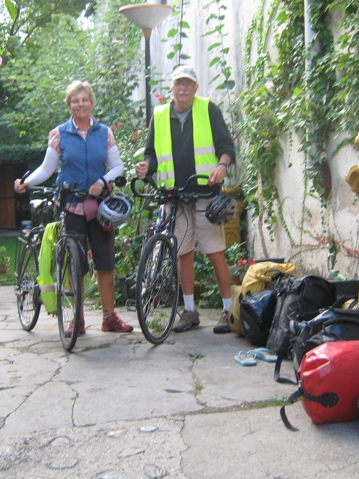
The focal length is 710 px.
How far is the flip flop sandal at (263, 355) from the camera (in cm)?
456.6
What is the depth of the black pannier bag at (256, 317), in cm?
482.8
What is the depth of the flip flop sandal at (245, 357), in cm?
448.8
